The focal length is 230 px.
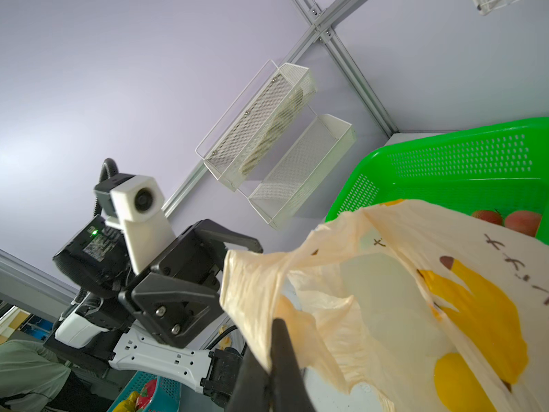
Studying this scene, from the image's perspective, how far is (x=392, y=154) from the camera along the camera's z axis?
570 millimetres

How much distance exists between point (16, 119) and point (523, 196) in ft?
3.438

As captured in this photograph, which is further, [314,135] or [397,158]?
[314,135]

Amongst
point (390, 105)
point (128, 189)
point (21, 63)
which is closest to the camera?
point (128, 189)

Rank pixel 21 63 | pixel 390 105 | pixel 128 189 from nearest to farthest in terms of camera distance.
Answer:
pixel 128 189, pixel 21 63, pixel 390 105

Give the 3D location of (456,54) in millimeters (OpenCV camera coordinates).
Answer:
(360, -282, 461)

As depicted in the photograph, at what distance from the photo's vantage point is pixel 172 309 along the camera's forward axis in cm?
19.7

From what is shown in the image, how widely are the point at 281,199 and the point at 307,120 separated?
0.238 meters

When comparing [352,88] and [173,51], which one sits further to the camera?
[352,88]

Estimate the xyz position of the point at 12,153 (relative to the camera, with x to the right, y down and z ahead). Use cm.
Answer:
(-64.1, -12.0, 53.9)

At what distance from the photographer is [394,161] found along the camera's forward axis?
1.896 ft

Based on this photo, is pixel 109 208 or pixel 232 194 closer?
pixel 109 208

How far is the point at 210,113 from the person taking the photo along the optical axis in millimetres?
635

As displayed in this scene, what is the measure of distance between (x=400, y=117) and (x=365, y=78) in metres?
0.158

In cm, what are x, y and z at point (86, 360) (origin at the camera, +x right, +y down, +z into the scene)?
(-34.6, 26.5, 42.0)

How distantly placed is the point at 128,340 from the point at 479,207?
0.720 m

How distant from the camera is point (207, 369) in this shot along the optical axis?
47.0cm

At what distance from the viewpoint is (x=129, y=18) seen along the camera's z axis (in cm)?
53.5

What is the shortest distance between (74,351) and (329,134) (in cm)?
72.8

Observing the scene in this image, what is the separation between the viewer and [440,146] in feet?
1.553

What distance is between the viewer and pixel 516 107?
0.457 metres

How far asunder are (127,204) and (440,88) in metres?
0.672

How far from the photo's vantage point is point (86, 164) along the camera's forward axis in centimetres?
58.7
